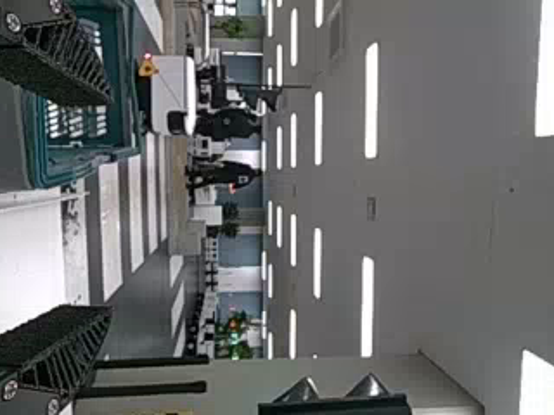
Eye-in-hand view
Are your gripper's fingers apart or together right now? Apart; the gripper is open.
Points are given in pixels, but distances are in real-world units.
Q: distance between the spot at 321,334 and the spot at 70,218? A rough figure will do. 518 cm
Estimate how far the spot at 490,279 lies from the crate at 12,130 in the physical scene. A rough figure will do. 275 cm
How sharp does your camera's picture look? The picture is low resolution and somewhat blurry, especially in the background.
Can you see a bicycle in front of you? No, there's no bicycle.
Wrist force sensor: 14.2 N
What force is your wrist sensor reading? 14.2 N
